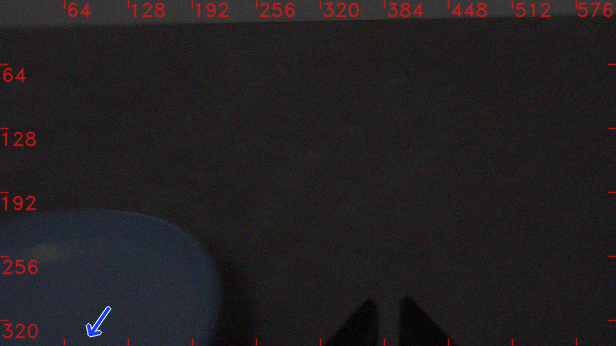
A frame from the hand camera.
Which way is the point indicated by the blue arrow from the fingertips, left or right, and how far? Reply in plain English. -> The left-right offset of the point indicated by the blue arrow with respect to the end effector is 14.8 cm to the left.
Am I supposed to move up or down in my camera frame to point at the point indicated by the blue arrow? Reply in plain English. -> Per the wrist feed, pointing the jaws at the point indicated by the blue arrow needs a move down.
